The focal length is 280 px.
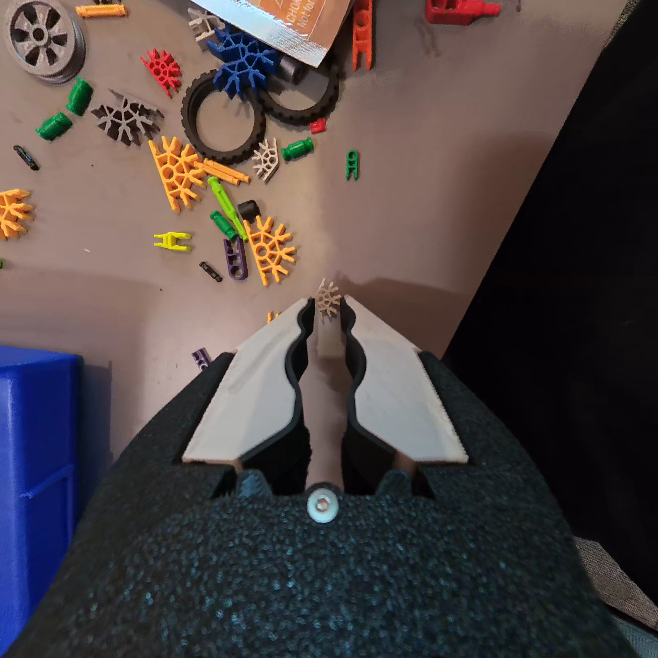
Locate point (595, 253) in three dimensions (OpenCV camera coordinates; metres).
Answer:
(0.130, -0.037, 0.135)

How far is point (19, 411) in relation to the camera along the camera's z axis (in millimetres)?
125

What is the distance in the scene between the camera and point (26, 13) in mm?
146

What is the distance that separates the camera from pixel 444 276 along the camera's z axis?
0.531 feet

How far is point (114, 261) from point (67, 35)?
0.380 feet

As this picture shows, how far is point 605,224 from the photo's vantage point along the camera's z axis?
13.2cm

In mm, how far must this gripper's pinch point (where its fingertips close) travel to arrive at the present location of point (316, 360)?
40

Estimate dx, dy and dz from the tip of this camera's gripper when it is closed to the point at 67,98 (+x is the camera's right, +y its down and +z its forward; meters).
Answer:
(-0.146, -0.113, 0.003)

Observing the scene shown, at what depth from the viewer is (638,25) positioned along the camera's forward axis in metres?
0.14

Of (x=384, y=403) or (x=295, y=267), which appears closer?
(x=384, y=403)

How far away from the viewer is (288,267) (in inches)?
6.44

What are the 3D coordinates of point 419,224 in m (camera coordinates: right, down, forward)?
(0.052, -0.060, 0.158)

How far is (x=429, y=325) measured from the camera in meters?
0.17

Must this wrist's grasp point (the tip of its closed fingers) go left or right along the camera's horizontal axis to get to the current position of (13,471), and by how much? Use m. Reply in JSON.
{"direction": "left", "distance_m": 0.145}

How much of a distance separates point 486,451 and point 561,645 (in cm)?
3.1

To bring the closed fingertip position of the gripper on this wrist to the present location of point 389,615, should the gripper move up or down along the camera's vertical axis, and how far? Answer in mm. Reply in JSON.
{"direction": "down", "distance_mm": 56}

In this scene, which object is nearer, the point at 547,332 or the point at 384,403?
the point at 384,403

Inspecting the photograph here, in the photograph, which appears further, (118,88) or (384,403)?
(118,88)

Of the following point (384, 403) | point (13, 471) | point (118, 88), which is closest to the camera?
point (384, 403)

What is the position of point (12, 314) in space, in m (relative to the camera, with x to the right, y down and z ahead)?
(-0.196, -0.009, 0.171)

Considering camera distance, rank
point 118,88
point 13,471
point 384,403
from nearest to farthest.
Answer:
point 384,403, point 13,471, point 118,88

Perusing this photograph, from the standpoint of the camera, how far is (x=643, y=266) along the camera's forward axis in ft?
0.40

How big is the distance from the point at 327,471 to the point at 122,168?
22.0 centimetres

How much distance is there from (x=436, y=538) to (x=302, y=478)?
0.15m

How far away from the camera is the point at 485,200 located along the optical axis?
6.13 inches

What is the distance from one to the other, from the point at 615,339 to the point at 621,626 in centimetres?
37.1

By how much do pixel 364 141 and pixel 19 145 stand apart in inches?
7.76
